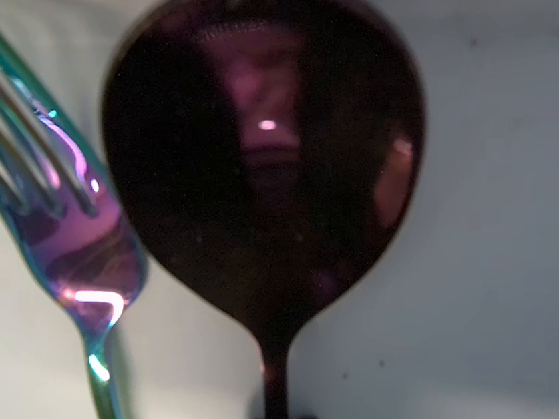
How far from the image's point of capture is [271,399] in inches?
3.36

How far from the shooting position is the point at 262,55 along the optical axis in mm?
60

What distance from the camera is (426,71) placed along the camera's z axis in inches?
2.53

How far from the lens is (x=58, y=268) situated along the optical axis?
0.078m

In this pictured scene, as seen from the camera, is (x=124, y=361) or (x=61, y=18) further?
(x=124, y=361)

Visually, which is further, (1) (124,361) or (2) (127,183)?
(1) (124,361)

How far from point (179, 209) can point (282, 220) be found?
0.016 metres

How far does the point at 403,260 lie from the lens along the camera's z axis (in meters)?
0.078

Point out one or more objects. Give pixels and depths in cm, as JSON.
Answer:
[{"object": "purple spoon", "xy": [262, 153], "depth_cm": 6.5}]

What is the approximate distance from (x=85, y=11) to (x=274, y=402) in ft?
0.229

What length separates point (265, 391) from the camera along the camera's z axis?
3.35 inches

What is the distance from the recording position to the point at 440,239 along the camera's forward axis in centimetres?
7.5

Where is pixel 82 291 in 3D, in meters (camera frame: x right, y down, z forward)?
(-0.036, 0.014, 0.080)

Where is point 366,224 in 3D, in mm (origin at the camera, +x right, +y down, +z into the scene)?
(13, 2, 69)

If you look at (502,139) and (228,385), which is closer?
(502,139)

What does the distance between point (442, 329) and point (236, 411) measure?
0.046 metres

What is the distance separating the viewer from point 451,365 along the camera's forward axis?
8.6 centimetres

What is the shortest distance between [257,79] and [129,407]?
7.6 cm
